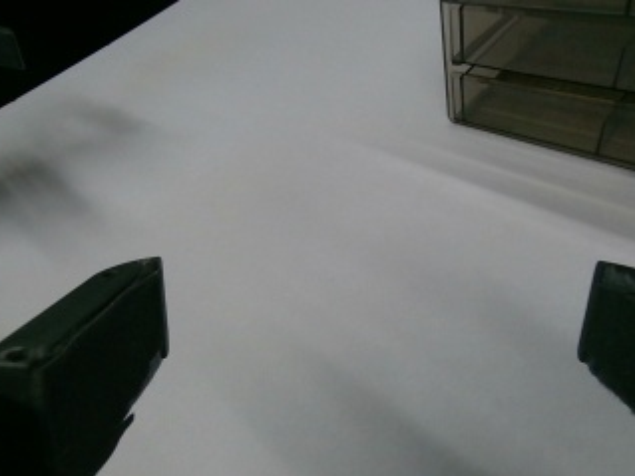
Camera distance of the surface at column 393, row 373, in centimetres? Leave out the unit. 16.9
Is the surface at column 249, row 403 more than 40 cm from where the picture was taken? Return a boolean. False
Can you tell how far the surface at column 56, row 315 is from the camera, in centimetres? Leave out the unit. 6.6
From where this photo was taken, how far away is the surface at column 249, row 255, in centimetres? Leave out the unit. 23.3
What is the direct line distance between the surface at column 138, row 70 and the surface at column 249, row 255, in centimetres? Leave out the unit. 32.8
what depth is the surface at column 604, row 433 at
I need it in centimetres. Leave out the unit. 13.5
